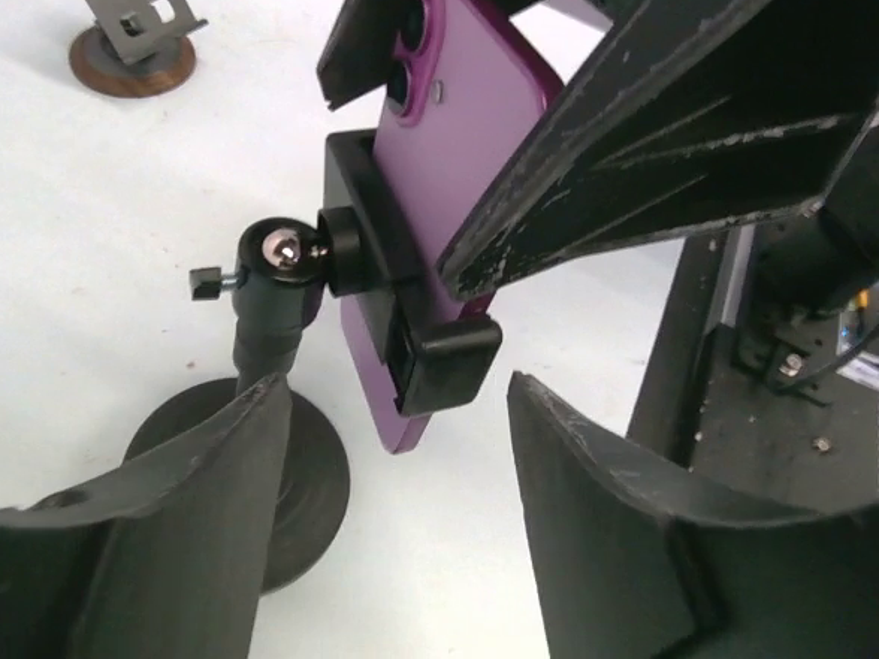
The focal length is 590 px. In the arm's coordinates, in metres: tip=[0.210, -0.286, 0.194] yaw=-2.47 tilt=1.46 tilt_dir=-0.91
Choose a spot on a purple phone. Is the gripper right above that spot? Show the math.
Purple phone: pixel (471, 87)
Where the gripper would land: (398, 374)
Gap right in the image ~ 0.008 m
Gap up in the image ~ 0.046 m
Image right, in the arm's axes = (cos(yaw), sin(yaw)) = (cos(-2.47), sin(-2.47)) = (-0.783, -0.622)
Image up, in the arm's axes = (-sin(yaw), cos(yaw)) = (0.622, -0.783)
Move = gap right * image right + gap up * image up = 0.008 * (-0.783, -0.622) + 0.046 * (0.622, -0.783) = (0.022, -0.041) m
Goal = tip + move = (0.210, -0.286) + (0.022, -0.041) = (0.232, -0.327) m
Distance to move = sqrt(0.022**2 + (-0.041)**2) = 0.047 m
Lined up (within 0.02 m)? 0.047 >= 0.02, so no
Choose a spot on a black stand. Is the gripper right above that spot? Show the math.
Black stand: pixel (275, 286)
Where the gripper would land: (398, 374)
Gap right in the image ~ -0.036 m
Gap up in the image ~ 0.032 m
Image right, in the arm's axes = (cos(yaw), sin(yaw)) = (cos(-2.47), sin(-2.47)) = (-0.783, -0.622)
Image up, in the arm's axes = (-sin(yaw), cos(yaw)) = (0.622, -0.783)
Move = gap right * image right + gap up * image up = -0.036 * (-0.783, -0.622) + 0.032 * (0.622, -0.783) = (0.048, -0.003) m
Goal = tip + move = (0.210, -0.286) + (0.048, -0.003) = (0.258, -0.289) m
Distance to move = sqrt(0.048**2 + (-0.003)**2) = 0.048 m
Lined up (within 0.02 m)? 0.048 >= 0.02, so no
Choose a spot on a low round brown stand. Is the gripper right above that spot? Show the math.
Low round brown stand: pixel (99, 69)
Where the gripper would land: (398, 374)
Gap right in the image ~ -0.209 m
Gap up in the image ~ 0.324 m
Image right, in the arm's axes = (cos(yaw), sin(yaw)) = (cos(-2.47), sin(-2.47)) = (-0.783, -0.622)
Image up, in the arm's axes = (-sin(yaw), cos(yaw)) = (0.622, -0.783)
Move = gap right * image right + gap up * image up = -0.209 * (-0.783, -0.622) + 0.324 * (0.622, -0.783) = (0.365, -0.124) m
Goal = tip + move = (0.210, -0.286) + (0.365, -0.124) = (0.575, -0.410) m
Distance to move = sqrt(0.365**2 + (-0.124)**2) = 0.385 m
Lined up (within 0.02 m)? 0.385 >= 0.02, so no
